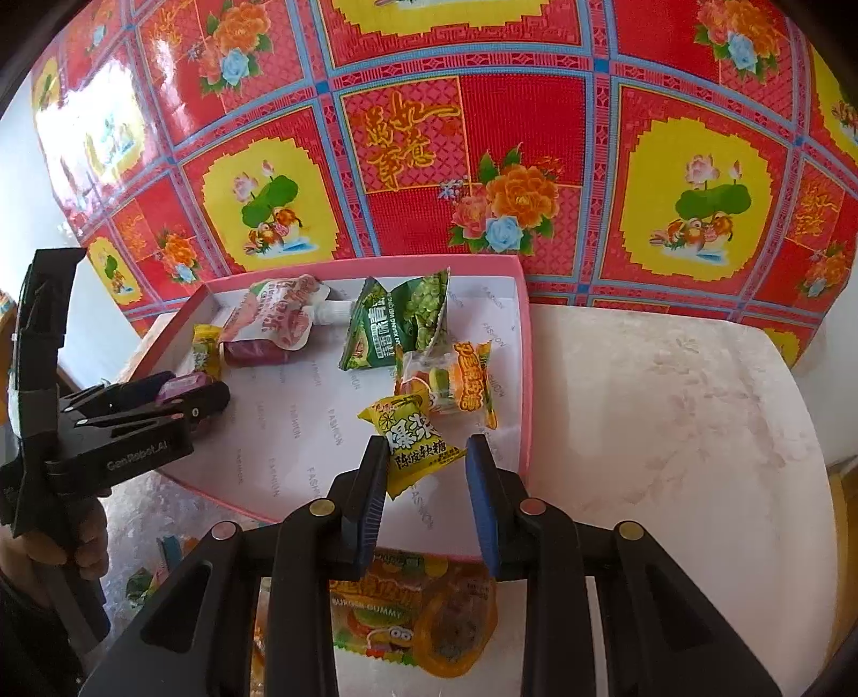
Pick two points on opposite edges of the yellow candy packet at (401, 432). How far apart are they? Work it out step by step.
Physical size ≈ 3.6 cm
Opposite edges: (381, 399), (427, 474)
Size in pixels = √((427 - 381)² + (474 - 399)²) = 88 px
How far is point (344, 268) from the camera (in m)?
0.227
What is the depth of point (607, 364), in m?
0.171
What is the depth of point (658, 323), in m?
0.184
